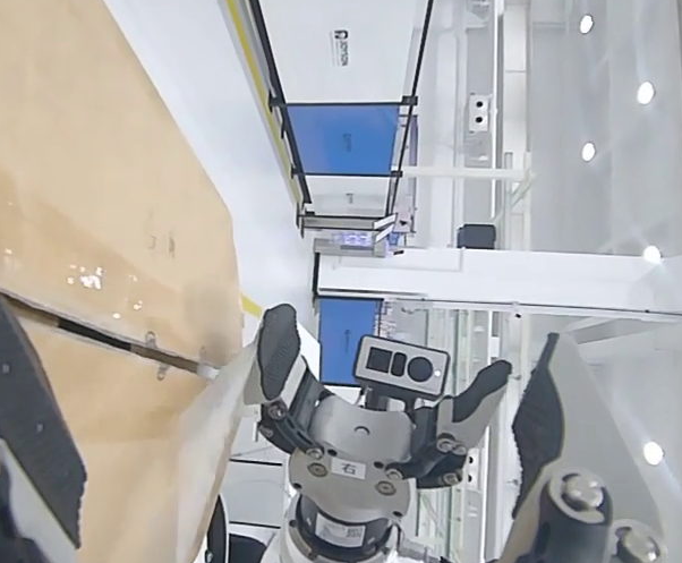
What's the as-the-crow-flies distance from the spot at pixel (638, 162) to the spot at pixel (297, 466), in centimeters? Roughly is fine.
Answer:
About 683 centimeters.
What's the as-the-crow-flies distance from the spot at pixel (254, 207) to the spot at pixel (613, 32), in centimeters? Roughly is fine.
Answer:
About 474 centimeters.
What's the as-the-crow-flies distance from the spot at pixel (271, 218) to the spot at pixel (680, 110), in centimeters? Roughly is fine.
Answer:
About 432 centimeters.
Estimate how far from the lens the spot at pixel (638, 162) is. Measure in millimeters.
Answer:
About 6173 millimeters.
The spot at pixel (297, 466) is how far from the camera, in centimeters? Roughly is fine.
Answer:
About 30 centimeters.
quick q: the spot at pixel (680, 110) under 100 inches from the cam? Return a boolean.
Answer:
False
